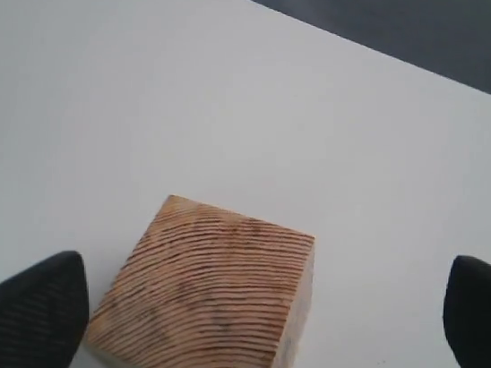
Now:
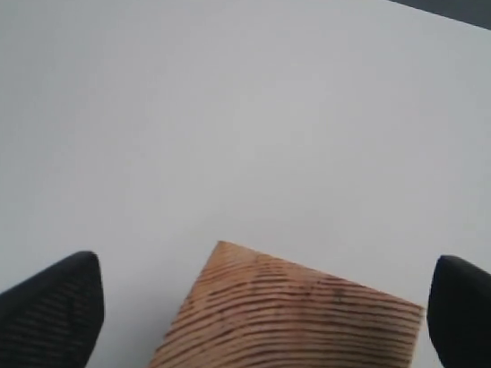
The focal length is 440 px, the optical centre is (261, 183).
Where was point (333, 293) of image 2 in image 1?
[253, 229]
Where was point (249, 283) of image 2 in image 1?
[192, 223]
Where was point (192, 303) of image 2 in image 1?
[148, 237]
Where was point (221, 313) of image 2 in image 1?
[171, 243]
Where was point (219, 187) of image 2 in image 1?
[165, 167]
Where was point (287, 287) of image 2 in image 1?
[220, 226]
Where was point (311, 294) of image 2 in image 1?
[237, 230]
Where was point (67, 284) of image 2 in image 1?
on the gripper
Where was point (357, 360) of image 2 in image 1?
[267, 270]
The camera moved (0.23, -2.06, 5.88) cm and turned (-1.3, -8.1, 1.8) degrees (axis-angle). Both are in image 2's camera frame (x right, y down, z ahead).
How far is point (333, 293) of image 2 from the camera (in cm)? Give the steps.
Match in image 1: (253, 229)
Lens distortion: small
With the camera's turn undone = (253, 229) rotated by (1.3, 8.1, -1.8) degrees = (317, 218)
Shift in y = 218 - 293 = -75 px
Pixels from centre = 218 - 183 = 35 px
Depth = (focal length * move down - pixels from centre * move ahead) / shift = (440 * (-2.06) - 35 * 5.88) / (-75) = (-906.4 - 205.8) / (-75) = -1112.2 / (-75) = 14.8 cm
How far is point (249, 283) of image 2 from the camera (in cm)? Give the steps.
Match in image 1: (192, 223)
Lens distortion: small
With the camera's turn undone = (192, 223) rotated by (1.3, 8.1, -1.8) degrees = (256, 214)
Shift in y = 214 - 283 = -69 px
Pixels from centre = 214 - 183 = 31 px
Depth = (focal length * move down - pixels from centre * move ahead) / shift = (440 * (-2.06) - 31 * 5.88) / (-69) = (-906.4 - 182.28) / (-69) = -1088.68 / (-69) = 15.8 cm
